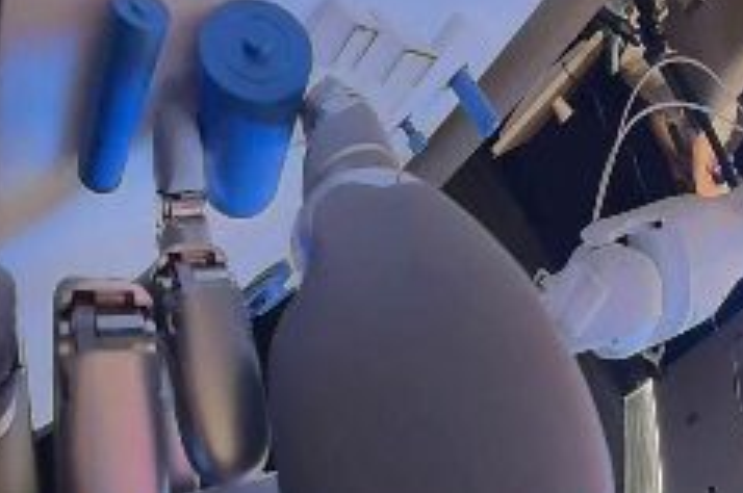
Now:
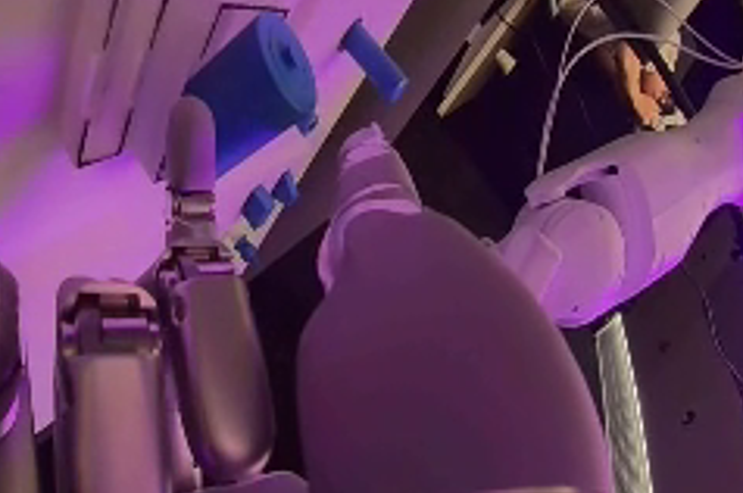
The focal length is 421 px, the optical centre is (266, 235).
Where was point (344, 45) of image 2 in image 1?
[452, 87]
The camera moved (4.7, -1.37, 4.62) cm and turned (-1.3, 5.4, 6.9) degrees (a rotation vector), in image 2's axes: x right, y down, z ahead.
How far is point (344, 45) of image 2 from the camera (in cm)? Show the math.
Match in image 1: (452, 87)
Lens distortion: too large to triangulate
Depth ≈ 23.7 cm
